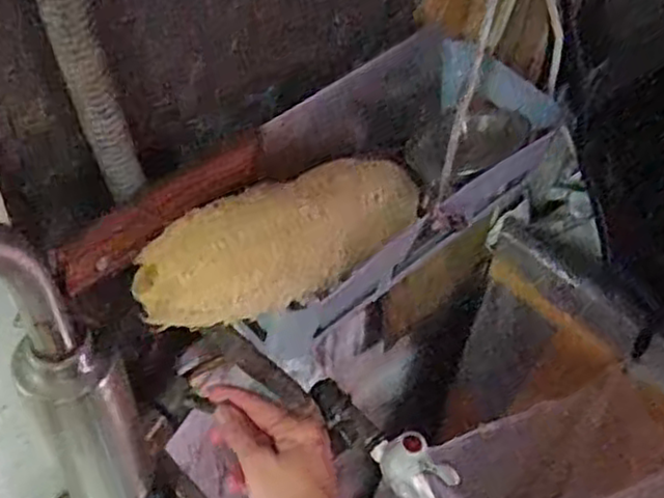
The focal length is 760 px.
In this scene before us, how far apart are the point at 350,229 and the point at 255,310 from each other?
78 mm

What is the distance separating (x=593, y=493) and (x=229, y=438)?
486 mm

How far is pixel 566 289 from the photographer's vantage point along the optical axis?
0.746 meters

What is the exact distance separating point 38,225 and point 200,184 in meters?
0.093

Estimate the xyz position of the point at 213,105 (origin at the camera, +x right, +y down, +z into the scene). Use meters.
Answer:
(-0.064, -0.078, 0.412)

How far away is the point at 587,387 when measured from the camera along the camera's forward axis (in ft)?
2.521

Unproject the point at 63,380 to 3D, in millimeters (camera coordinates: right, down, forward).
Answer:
(-138, 67, 388)

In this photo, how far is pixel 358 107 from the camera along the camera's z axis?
49.1 cm

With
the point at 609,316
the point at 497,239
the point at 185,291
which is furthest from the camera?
the point at 497,239

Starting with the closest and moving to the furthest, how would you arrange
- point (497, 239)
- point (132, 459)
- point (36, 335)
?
point (36, 335)
point (132, 459)
point (497, 239)

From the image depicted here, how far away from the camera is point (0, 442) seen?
465 millimetres

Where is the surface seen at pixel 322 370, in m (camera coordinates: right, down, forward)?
(-0.010, 0.121, 0.759)

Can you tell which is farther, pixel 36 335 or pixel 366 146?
pixel 366 146

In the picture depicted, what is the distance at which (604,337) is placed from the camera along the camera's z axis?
28.88 inches

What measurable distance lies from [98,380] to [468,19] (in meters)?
0.344

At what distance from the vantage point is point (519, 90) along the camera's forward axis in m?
0.528

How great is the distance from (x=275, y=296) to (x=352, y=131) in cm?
15.6

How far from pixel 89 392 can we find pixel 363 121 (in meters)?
0.239

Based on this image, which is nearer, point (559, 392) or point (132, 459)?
point (132, 459)

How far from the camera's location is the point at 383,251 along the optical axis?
1.476ft

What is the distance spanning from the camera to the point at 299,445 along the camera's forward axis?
46.5 centimetres

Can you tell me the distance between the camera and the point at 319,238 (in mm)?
388

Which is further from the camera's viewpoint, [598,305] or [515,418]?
[515,418]
